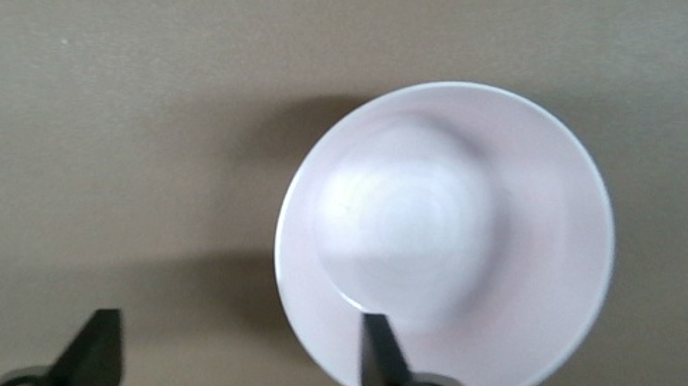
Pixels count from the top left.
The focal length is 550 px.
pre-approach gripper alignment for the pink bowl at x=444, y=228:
Right 8.4 centimetres, up 2.1 centimetres.
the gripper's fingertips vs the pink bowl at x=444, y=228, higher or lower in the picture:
Lower.
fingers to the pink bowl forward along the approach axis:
7.5 centimetres.
